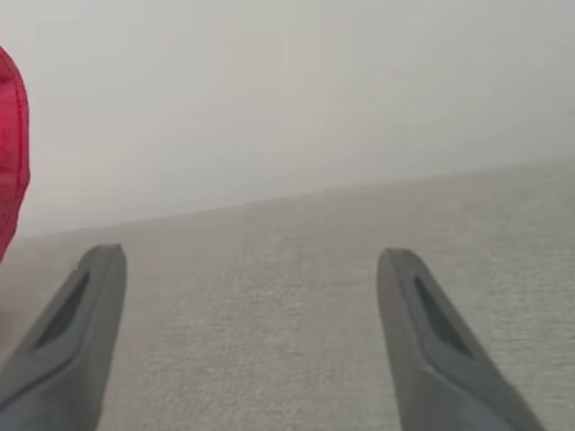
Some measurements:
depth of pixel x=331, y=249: 0.336 metres
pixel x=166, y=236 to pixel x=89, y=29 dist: 0.221 metres
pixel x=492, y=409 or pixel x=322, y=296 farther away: pixel x=322, y=296
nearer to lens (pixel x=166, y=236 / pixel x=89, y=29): pixel x=166, y=236
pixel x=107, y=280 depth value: 0.098 metres
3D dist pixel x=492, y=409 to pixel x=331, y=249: 0.257 metres
